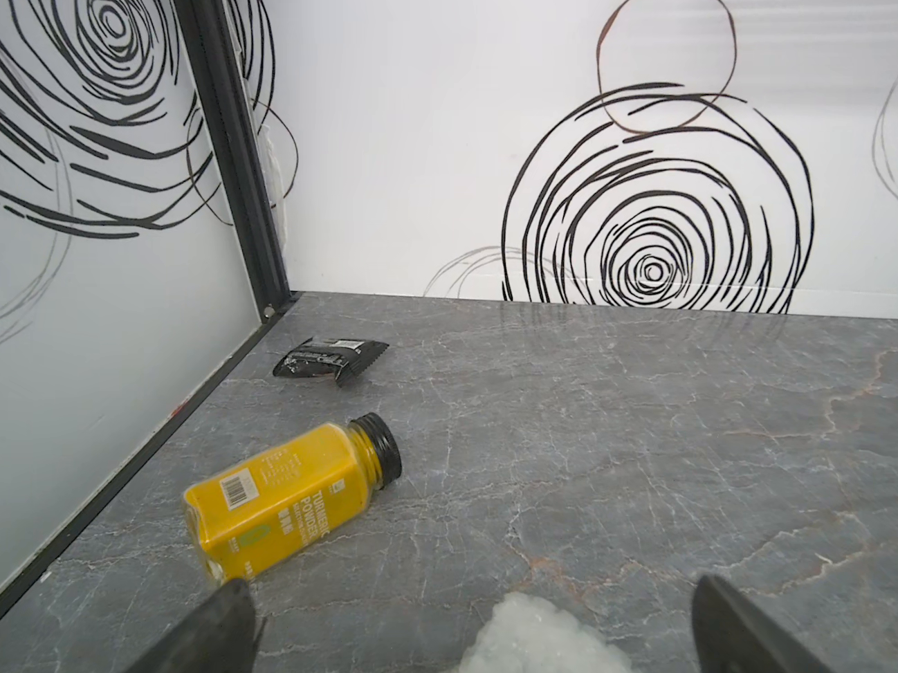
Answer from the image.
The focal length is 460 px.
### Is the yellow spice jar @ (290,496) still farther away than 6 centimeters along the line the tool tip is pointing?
yes

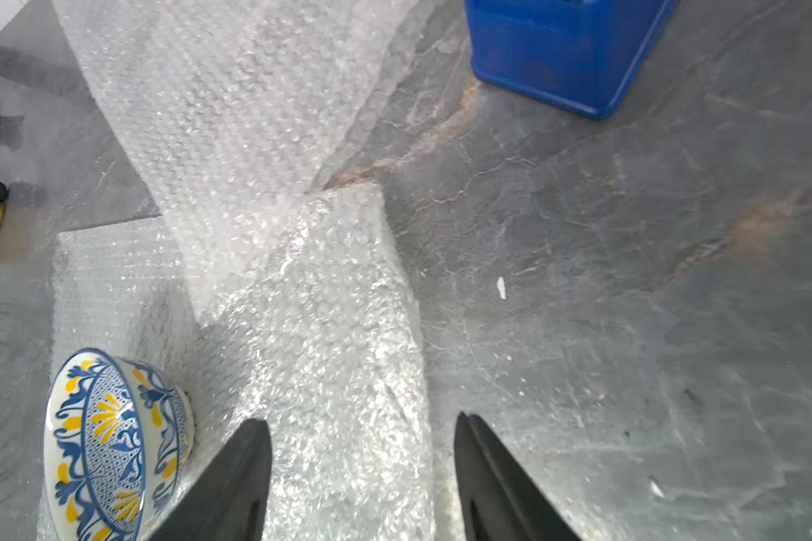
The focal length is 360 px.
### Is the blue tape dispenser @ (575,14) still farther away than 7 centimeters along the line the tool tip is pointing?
no

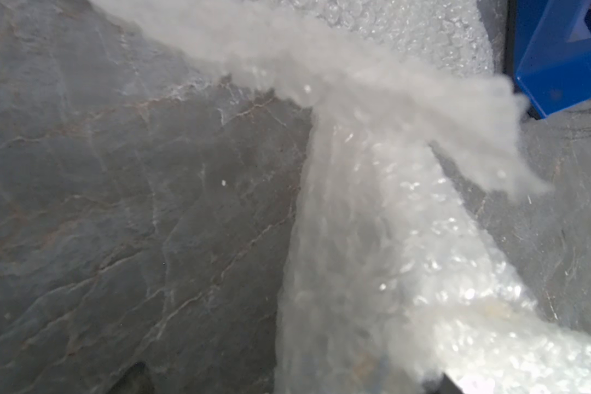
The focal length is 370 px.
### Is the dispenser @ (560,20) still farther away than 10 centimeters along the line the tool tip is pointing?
yes

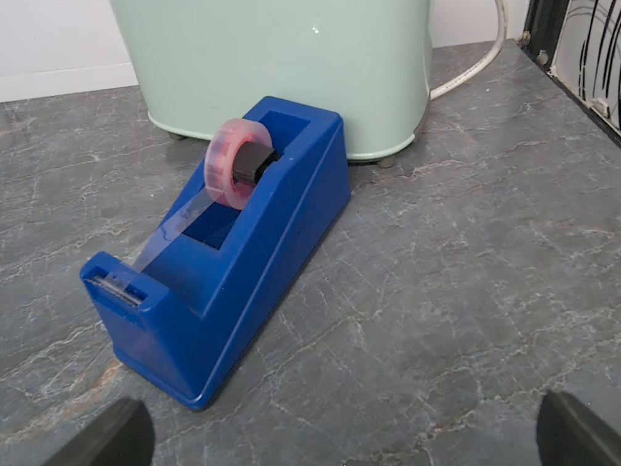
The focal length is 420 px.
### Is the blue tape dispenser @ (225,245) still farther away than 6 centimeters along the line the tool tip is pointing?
yes

